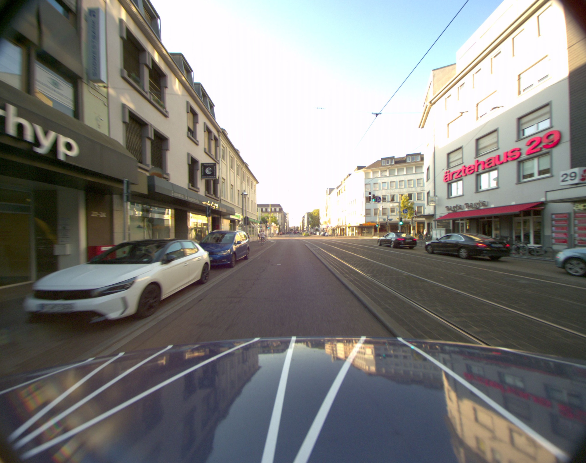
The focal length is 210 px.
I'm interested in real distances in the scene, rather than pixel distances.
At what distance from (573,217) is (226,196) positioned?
993 inches

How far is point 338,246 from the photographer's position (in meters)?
20.7

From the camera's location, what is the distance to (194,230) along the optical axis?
15460 millimetres

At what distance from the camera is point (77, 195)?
668 centimetres

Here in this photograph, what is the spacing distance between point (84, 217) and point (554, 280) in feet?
50.9

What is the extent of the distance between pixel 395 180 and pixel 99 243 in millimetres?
52090

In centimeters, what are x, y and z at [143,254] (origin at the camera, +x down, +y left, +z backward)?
(52, 378, -517)

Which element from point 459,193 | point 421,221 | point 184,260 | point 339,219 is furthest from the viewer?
point 339,219

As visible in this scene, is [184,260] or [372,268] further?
[372,268]

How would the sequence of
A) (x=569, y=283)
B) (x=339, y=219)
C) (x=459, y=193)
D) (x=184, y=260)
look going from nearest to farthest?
(x=184, y=260) < (x=569, y=283) < (x=459, y=193) < (x=339, y=219)

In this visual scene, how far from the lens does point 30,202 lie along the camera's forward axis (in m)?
6.63

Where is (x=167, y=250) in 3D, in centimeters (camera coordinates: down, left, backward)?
(40, 302, -489)

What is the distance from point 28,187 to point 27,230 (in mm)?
3205

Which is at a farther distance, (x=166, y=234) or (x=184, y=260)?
(x=166, y=234)

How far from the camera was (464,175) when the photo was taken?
19.4 m

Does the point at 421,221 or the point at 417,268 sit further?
the point at 421,221

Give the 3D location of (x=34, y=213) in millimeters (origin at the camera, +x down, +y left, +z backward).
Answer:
(-659, 8368, -6639)

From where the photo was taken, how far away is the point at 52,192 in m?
6.39

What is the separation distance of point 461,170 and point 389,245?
10.2 metres

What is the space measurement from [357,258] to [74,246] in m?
11.9

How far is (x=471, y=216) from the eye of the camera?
17378 mm

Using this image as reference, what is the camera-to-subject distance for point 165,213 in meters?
11.3

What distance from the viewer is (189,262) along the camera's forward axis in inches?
221
